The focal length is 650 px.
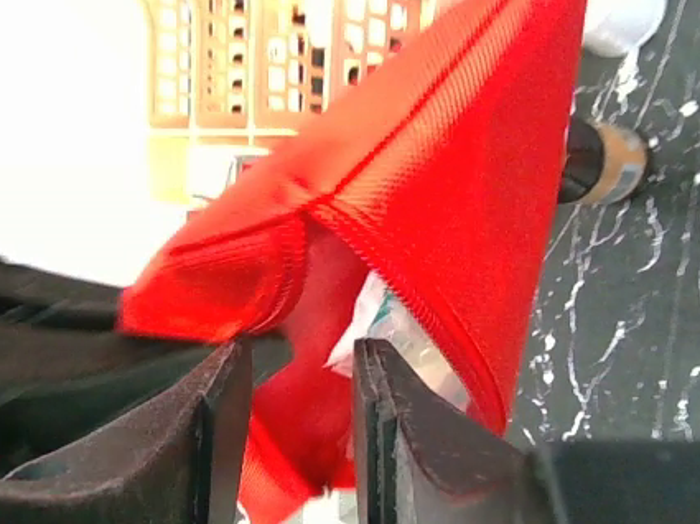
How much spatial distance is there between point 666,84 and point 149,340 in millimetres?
307

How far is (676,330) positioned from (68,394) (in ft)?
1.029

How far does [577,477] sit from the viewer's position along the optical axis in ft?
0.110

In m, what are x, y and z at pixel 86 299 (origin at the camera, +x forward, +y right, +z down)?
(0.164, -0.067, 0.009)

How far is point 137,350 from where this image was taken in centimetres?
15.9

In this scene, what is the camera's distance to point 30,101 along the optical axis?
607 mm

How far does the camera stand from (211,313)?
0.537ft

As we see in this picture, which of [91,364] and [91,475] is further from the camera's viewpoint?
[91,364]

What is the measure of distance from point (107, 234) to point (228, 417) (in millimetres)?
609

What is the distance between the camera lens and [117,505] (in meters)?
0.057

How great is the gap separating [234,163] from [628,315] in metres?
0.246

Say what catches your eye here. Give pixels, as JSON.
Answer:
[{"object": "red pouch", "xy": [450, 190]}]

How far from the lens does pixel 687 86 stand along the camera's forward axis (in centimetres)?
33.9

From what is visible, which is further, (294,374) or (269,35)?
(269,35)

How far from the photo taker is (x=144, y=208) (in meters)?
0.701

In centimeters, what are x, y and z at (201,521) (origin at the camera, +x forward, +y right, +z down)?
(9.4, -2.2, 3.8)

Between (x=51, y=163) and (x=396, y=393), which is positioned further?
(x=51, y=163)

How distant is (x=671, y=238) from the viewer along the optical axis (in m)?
0.349
